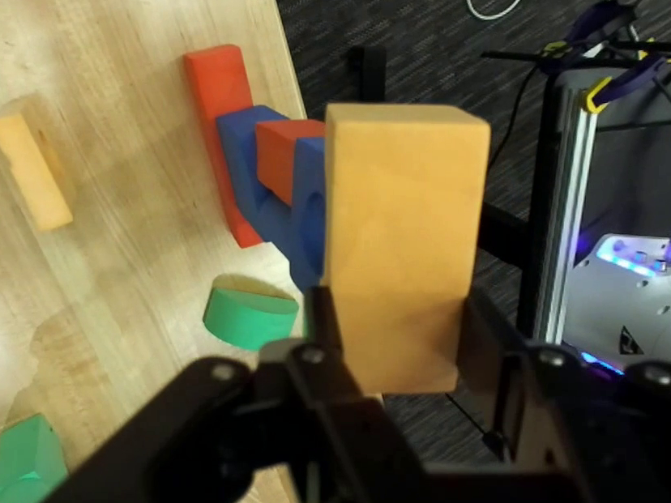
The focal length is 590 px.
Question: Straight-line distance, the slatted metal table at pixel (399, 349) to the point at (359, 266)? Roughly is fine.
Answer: Not in frame.

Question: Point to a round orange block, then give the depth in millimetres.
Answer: Round orange block not visible.

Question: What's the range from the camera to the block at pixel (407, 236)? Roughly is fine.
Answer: About 164 mm.

